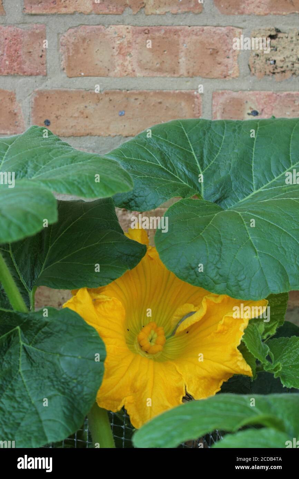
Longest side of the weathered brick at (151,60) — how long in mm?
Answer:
Around 222 millimeters long.
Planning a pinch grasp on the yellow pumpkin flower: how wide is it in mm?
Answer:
169 millimeters
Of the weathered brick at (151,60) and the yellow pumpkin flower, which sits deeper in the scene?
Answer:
Probably the weathered brick.
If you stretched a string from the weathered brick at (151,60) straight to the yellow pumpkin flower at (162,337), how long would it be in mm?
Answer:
Straight line: 399 millimeters.
